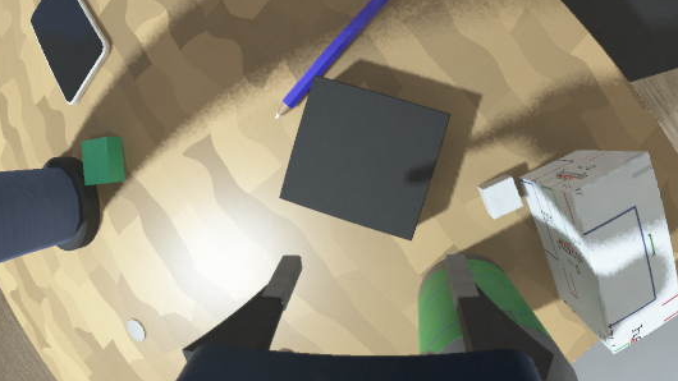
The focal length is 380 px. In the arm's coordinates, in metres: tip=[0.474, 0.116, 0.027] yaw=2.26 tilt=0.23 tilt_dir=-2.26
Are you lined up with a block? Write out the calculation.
Block: pixel (500, 196)
Spot straight below the gripper: (384, 227)
Error right in the image ≈ 0.072 m
Error up in the image ≈ 0.016 m
Image right, in the arm's axes = (cos(yaw), sin(yaw)) = (cos(2.26), sin(2.26)) = (-0.636, 0.772)
Image up, in the arm's axes = (-sin(yaw), cos(yaw)) = (-0.772, -0.636)
Move = error right * image right + error up * image up = 0.072 * (-0.636, 0.772) + 0.016 * (-0.772, -0.636) = (-0.058, 0.045) m
Goal = tip + move = (0.474, 0.116) + (-0.058, 0.045) = (0.416, 0.161) m
Length of the move = sqrt((-0.058)^2 + 0.045^2) = 0.073 m
Lined up (within 0.02 m)? 0.073 >= 0.02, so no
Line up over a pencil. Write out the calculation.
Pencil: pixel (340, 44)
Spot straight below the gripper: (384, 227)
Error right in the image ≈ -0.031 m
Error up in the image ≈ 0.119 m
Image right, in the arm's axes = (cos(yaw), sin(yaw)) = (cos(2.26), sin(2.26)) = (-0.636, 0.772)
Image up, in the arm's axes = (-sin(yaw), cos(yaw)) = (-0.772, -0.636)
Move = error right * image right + error up * image up = -0.031 * (-0.636, 0.772) + 0.119 * (-0.772, -0.636) = (-0.072, -0.100) m
Goal = tip + move = (0.474, 0.116) + (-0.072, -0.100) = (0.402, 0.016) m
Length of the move = sqrt((-0.072)^2 + (-0.100)^2) = 0.123 m
Already lined up (within 0.02 m)? 0.123 >= 0.02, so no
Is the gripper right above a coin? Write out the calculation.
Coin: pixel (136, 330)
Spot straight below the gripper: (384, 227)
Error right in the image ≈ -0.240 m
Error up in the image ≈ -0.120 m
Image right, in the arm's axes = (cos(yaw), sin(yaw)) = (cos(2.26), sin(2.26)) = (-0.636, 0.772)
Image up, in the arm's axes = (-sin(yaw), cos(yaw)) = (-0.772, -0.636)
Move = error right * image right + error up * image up = -0.240 * (-0.636, 0.772) + (-0.120) * (-0.772, -0.636) = (0.245, -0.109) m
Goal = tip + move = (0.474, 0.116) + (0.245, -0.109) = (0.719, 0.007) m
Length of the move = sqrt(0.245^2 + (-0.109)^2) = 0.268 m
Lined up (within 0.02 m)? 0.268 >= 0.02, so no
